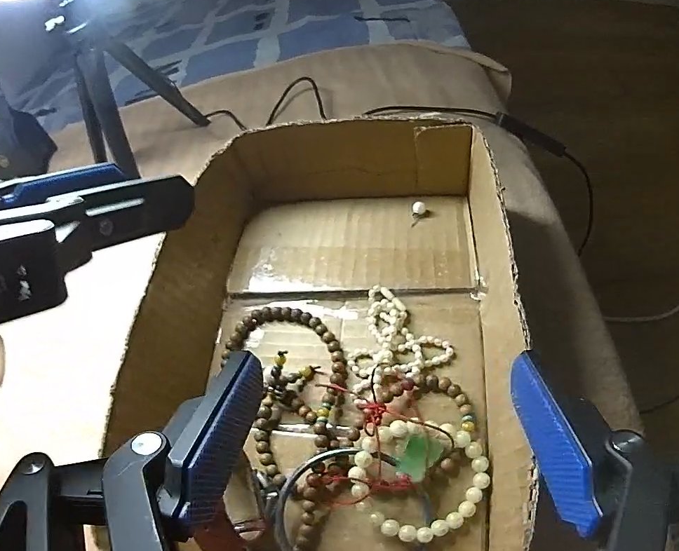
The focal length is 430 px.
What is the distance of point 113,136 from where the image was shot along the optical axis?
318 millimetres

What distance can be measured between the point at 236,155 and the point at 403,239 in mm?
123

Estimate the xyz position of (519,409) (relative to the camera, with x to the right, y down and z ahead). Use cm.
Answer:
(4.8, 3.7, 10.7)

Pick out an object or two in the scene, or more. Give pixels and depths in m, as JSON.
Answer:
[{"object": "green jade pendant", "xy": [420, 454], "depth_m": 0.181}, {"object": "open cardboard box", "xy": [318, 141], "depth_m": 0.267}, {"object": "black tripod", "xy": [93, 78], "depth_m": 0.290}]

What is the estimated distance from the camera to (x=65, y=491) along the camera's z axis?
0.216ft

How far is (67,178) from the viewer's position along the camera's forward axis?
163mm

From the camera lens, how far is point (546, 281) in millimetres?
248

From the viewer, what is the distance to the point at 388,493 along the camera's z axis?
18.2 cm

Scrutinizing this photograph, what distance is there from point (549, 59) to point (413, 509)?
1.176 meters

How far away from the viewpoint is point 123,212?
0.388 ft

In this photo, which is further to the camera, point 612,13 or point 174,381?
point 612,13

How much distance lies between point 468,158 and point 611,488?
22.3cm

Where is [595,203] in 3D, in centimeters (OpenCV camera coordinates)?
(45.4, -12.3, 66.6)

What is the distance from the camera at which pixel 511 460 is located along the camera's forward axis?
0.151 metres

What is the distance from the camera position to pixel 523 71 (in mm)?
946

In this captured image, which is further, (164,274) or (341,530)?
(164,274)

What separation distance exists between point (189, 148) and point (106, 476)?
38.2 centimetres

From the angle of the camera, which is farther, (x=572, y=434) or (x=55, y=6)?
(x=55, y=6)
